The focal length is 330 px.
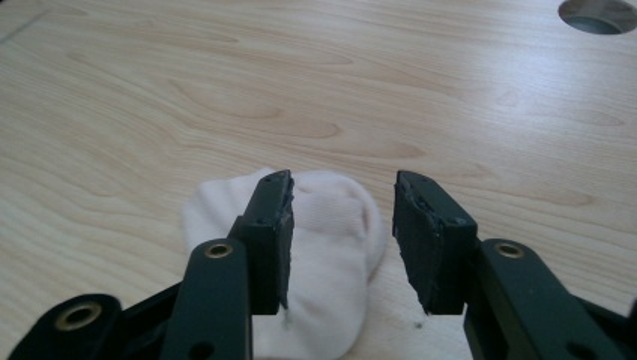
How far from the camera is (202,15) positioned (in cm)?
29.3

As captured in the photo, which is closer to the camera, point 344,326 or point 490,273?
point 490,273

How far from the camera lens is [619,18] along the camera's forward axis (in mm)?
227

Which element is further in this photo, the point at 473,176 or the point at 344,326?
the point at 473,176

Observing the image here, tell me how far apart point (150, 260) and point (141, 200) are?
0.131 ft

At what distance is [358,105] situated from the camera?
21.0 centimetres

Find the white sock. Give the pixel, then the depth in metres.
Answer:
[331, 248], 0.160 metres

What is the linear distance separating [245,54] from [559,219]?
22.9 centimetres

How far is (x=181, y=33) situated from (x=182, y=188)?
0.16 meters

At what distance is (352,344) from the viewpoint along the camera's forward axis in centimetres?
13.6

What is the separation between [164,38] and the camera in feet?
0.92

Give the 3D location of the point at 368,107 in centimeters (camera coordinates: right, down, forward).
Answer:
(3.2, -4.6, 20.8)

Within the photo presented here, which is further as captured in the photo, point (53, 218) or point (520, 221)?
point (53, 218)

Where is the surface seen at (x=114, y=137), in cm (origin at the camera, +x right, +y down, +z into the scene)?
(-13.8, -2.9, 22.1)

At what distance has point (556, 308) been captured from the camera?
0.05m

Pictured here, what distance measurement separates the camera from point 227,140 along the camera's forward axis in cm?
20.7

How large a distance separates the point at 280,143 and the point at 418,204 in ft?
0.43

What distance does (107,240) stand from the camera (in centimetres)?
17.7
